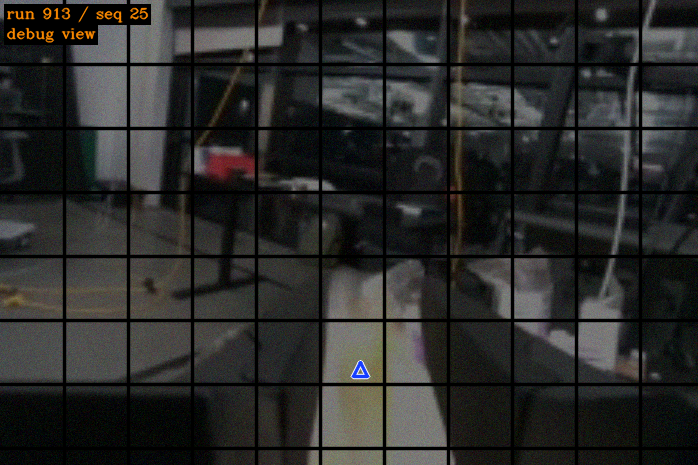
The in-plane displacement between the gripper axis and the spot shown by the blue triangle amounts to 0.1 cm to the left and 3.2 cm down.
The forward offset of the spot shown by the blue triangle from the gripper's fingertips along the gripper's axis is 1.3 cm.
